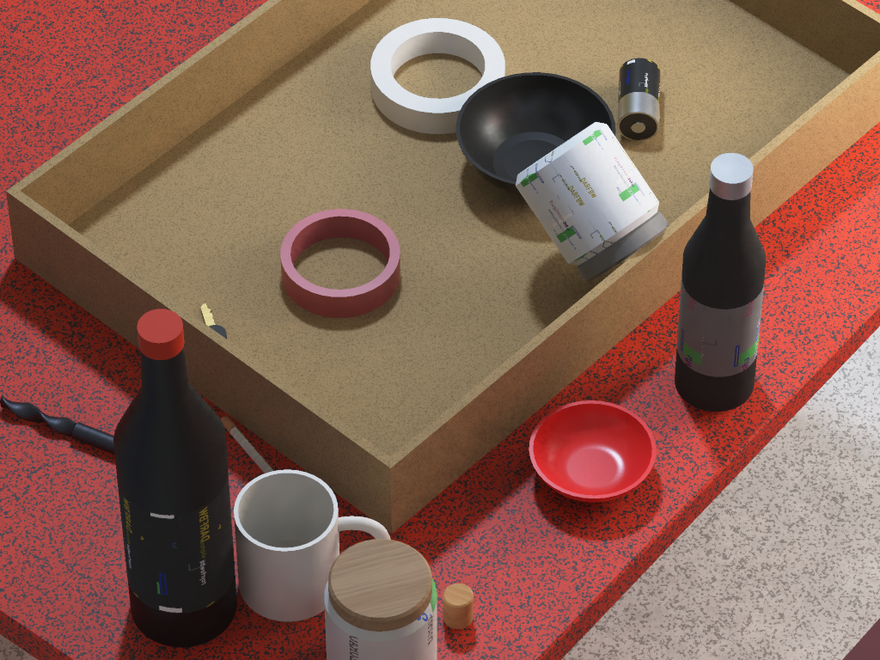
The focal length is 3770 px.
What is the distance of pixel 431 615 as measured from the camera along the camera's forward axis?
258.5cm

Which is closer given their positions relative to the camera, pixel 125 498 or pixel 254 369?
pixel 125 498

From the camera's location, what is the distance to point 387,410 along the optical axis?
280.9cm

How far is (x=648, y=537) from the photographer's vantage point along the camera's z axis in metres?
2.733

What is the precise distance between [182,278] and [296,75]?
235 mm

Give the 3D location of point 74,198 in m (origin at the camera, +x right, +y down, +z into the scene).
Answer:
(-0.283, -0.101, 2.921)

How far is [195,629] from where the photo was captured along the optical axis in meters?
2.655

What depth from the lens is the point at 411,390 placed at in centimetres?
282.2

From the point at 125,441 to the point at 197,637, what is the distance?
196mm

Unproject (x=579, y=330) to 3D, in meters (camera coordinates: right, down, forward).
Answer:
(0.103, 0.000, 2.795)

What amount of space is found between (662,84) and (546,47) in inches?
3.99

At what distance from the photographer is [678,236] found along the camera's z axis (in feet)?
9.316

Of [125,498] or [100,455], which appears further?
[100,455]

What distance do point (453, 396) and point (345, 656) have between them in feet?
0.958

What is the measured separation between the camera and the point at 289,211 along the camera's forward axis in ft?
9.656

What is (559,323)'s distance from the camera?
9.088ft

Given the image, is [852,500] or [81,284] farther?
[852,500]
